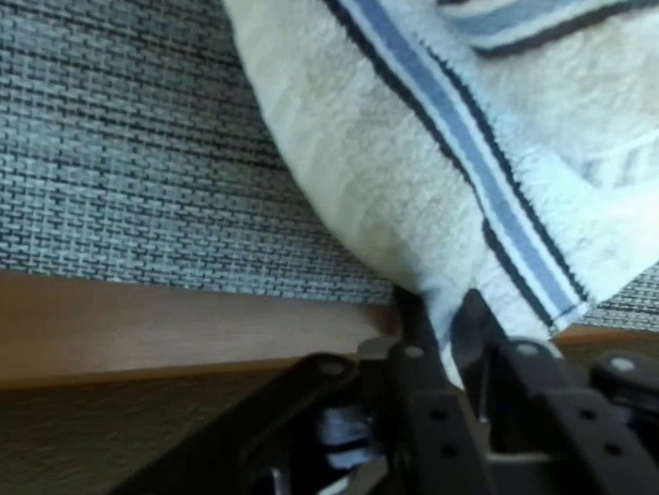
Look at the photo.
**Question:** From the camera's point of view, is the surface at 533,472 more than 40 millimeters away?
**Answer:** yes

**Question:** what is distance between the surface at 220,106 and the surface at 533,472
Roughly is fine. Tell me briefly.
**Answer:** Approximately 100 millimeters.

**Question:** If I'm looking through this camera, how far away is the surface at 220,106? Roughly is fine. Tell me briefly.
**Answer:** Somewhere near 135 millimeters.

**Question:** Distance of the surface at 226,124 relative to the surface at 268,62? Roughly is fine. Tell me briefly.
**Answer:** It comes to 21 millimeters.

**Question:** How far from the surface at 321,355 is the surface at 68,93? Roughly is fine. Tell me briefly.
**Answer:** Around 79 millimeters.

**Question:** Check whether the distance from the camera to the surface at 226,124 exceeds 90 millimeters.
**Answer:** yes

